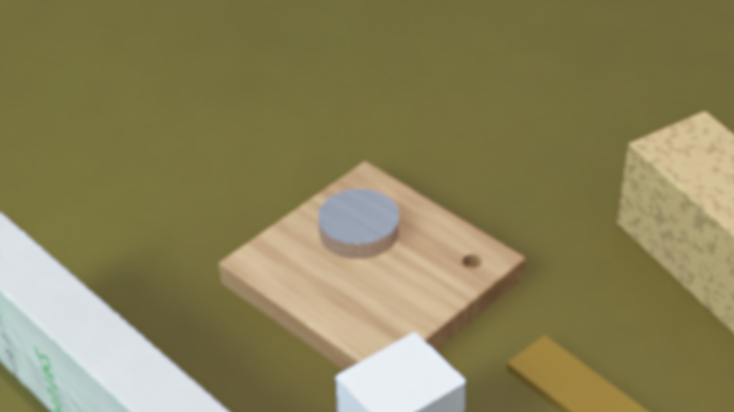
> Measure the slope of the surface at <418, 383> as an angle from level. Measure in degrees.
approximately 0 degrees
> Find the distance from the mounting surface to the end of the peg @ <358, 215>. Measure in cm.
approximately 0.7 centimetres
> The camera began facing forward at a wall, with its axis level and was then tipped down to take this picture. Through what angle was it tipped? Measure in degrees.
approximately 42 degrees
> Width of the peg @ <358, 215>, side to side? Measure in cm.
approximately 2.7 centimetres
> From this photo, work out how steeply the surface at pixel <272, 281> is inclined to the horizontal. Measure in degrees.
approximately 1 degree
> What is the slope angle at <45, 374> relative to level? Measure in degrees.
approximately 90 degrees
